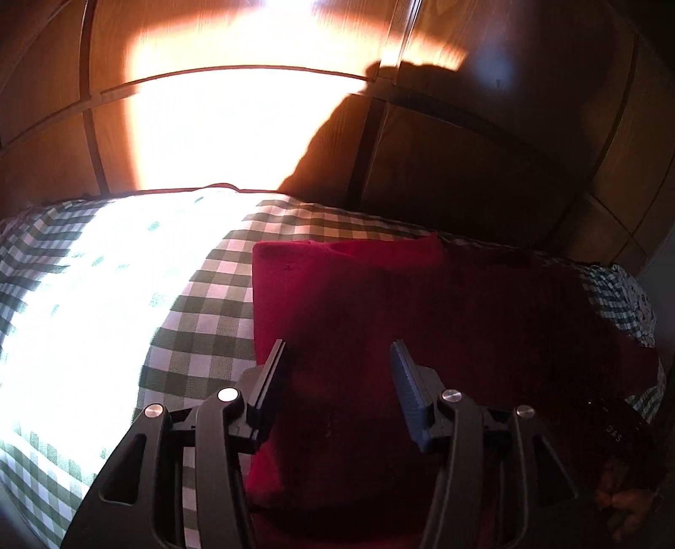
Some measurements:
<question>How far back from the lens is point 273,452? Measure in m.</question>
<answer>Approximately 0.109 metres.</answer>
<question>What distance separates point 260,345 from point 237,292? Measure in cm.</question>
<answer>Approximately 8.8 centimetres.</answer>
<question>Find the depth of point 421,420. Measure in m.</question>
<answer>Approximately 0.073 metres.</answer>
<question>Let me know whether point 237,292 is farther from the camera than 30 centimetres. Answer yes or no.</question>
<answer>No.</answer>
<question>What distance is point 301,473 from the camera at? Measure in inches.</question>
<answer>Approximately 4.1 inches.</answer>
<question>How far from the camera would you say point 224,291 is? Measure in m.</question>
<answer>Approximately 0.214 metres.</answer>
